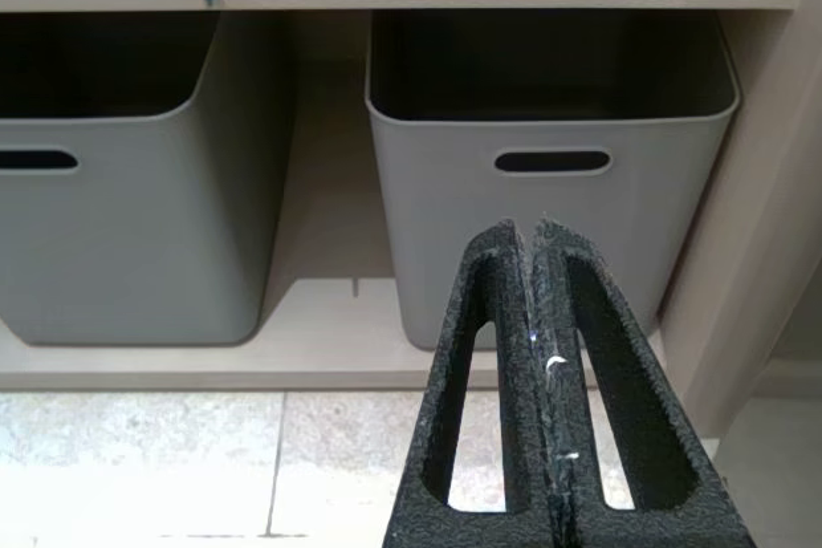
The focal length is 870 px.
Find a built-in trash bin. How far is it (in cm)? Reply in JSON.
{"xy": [586, 124], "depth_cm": 57.3}
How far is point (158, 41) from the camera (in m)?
0.85
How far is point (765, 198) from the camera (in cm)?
56.1
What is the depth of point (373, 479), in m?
0.78
